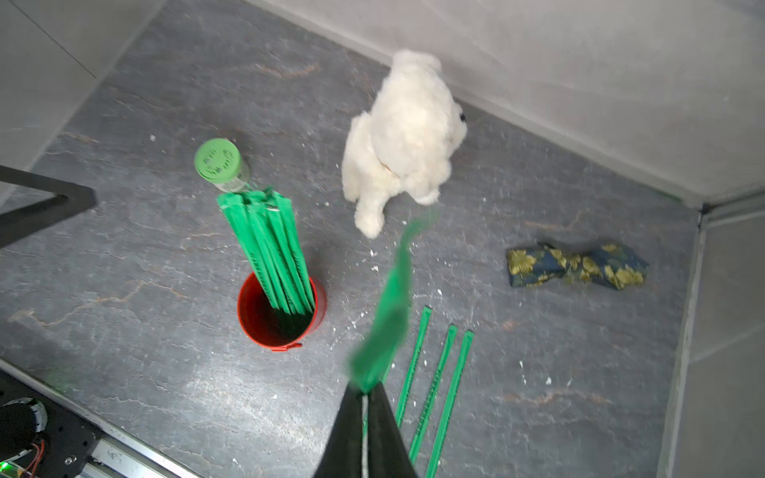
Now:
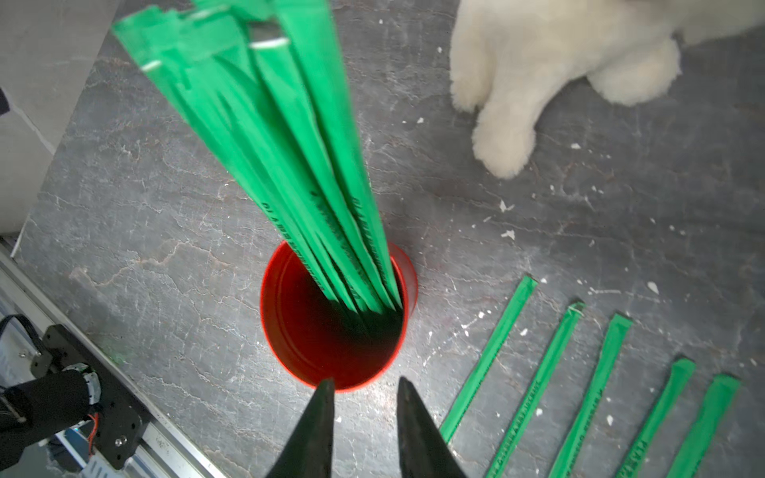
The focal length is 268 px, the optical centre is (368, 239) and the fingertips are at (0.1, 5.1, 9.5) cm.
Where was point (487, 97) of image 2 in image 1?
[359, 198]
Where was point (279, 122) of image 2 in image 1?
[270, 228]
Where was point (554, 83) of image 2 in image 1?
[382, 199]
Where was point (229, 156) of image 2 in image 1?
[243, 236]
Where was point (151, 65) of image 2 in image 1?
[223, 206]
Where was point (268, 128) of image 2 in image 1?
[267, 229]
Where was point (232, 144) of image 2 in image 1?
[247, 232]
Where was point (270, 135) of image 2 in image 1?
[268, 232]
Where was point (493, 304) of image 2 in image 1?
[368, 308]
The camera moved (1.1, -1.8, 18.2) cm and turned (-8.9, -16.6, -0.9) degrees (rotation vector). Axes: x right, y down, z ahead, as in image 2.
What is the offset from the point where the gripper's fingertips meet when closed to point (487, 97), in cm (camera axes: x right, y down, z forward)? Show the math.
Match in image 1: (359, 198)
Lens distortion: small, but non-square pixels can throw off triangulation
Depth ≈ 23.6 cm
Right of the camera ≈ 10.5 cm
Down from the camera ≈ -11.7 cm
Offset = (right, down, depth) − fingertips = (10.5, -11.7, 23.6) − (0.1, 5.1, 9.5) = (10.4, -16.8, 14.1) cm
Would closing now pinch that exact spot? no
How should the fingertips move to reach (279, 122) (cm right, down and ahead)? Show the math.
Match in image 1: (270, 228)
Lens distortion: small
With the camera's turn undone = (270, 228) rotated by (8.9, 16.6, 0.9) degrees = (351, 186)
Parallax in x = 351 − 279 = 72 px
Pixels from centre = 351 − 368 = -17 px
Depth = (focal length × move right − pixels from centre × move ahead) ÷ parallax = (268 × 1.1 − (-17) × 18.2) ÷ 72 = (294.8 − (-309.4)) ÷ 72 = 604.2 ÷ 72 = 8.4 cm
Right of the camera ≈ -2.8 cm
Down from the camera ≈ -3.4 cm
Offset = (right, down, depth) − fingertips = (-2.8, -3.4, 8.4) − (0.1, 5.1, 9.5) = (-2.9, -8.5, -1.1) cm
Would closing now pinch that exact spot? no
